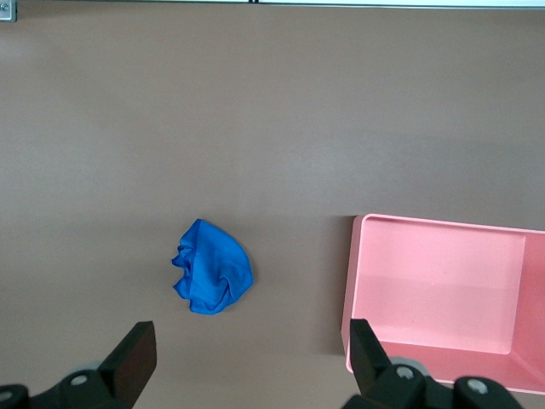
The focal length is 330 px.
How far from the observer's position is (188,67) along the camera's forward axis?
1.894 feet

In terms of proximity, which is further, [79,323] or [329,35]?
[79,323]

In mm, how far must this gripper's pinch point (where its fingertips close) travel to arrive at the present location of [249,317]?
458

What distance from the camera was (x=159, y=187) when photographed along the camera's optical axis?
1.938 feet

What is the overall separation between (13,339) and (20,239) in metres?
0.190

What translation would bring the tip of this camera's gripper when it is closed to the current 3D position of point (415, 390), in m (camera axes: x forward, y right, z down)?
(-0.068, 0.052, -0.005)

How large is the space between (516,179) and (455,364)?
0.332m

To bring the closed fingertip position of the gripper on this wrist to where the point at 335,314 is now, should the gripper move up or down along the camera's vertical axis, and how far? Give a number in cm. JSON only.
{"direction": "down", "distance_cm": 13.6}

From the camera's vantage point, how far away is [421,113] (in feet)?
1.862

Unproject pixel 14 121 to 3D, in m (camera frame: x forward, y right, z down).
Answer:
(0.593, -0.472, -0.153)

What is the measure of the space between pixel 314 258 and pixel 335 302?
0.291ft

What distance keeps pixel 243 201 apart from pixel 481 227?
37.6 cm

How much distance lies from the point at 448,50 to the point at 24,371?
37.96 inches

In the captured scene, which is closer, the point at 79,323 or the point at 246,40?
the point at 246,40

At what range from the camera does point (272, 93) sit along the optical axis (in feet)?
1.885

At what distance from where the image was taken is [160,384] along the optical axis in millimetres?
610

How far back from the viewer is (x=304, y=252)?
1.927ft

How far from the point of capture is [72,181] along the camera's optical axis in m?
0.595

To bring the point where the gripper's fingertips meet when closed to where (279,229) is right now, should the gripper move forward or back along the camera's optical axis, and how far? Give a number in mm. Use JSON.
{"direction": "forward", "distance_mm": 423}

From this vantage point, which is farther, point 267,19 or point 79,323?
point 79,323

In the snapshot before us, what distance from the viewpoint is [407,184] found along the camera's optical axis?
574 millimetres

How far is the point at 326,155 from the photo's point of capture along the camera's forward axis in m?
0.577

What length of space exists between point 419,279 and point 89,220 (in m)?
0.602

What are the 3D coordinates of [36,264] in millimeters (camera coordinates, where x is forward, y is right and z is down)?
(605, -442, 109)

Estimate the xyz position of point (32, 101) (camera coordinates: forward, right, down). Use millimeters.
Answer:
(590, -437, -188)
